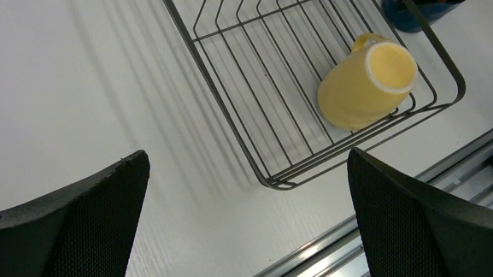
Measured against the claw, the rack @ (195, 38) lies left.
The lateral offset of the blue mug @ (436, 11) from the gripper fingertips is 259mm right.
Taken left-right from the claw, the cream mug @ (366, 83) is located 115mm right.
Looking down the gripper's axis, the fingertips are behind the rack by 275mm.
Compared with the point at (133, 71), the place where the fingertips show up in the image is lower.
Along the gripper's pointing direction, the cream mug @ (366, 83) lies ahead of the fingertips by 149mm.
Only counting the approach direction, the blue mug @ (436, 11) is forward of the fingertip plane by 318mm.
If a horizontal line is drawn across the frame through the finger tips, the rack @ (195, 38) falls above it.
